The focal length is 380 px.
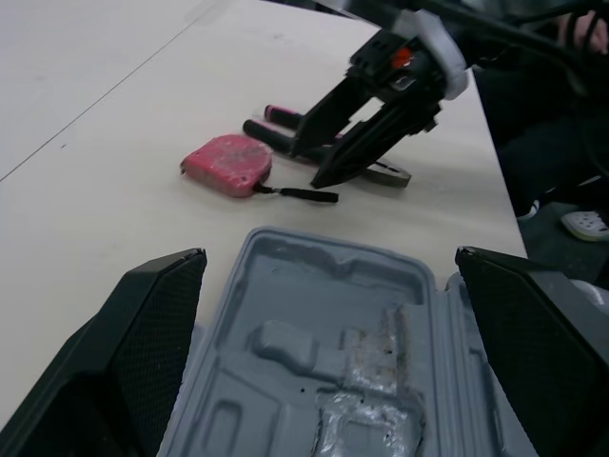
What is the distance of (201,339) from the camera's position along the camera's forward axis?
0.207m

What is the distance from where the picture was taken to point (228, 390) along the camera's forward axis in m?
0.190

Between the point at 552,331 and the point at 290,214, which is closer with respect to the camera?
the point at 552,331

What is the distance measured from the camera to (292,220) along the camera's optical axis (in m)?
0.295

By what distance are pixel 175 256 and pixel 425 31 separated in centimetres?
19.5

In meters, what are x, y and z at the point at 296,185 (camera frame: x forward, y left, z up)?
(0.323, 0.006, 0.038)

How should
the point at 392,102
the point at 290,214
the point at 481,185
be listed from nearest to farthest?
the point at 392,102, the point at 290,214, the point at 481,185

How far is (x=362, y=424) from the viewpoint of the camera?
0.189m

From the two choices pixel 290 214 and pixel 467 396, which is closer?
pixel 467 396

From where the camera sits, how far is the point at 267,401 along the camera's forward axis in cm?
19.0

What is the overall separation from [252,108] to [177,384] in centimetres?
36.1

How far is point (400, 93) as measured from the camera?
0.222 meters

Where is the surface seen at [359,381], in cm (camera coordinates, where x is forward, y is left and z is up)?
(19.8, -3.0, -8.0)

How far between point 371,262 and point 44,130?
0.312 metres

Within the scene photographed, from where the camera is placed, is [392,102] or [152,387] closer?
[152,387]

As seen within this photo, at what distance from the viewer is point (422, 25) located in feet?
0.686

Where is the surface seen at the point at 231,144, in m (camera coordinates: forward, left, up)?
(0.324, 0.062, 0.073)

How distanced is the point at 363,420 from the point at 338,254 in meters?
0.097

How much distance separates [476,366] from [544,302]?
16.8 cm

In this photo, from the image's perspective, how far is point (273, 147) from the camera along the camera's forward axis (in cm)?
34.7

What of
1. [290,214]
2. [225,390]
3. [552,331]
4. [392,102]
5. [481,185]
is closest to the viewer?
[552,331]

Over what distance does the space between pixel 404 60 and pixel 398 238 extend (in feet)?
0.431

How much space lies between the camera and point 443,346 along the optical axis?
0.206 meters
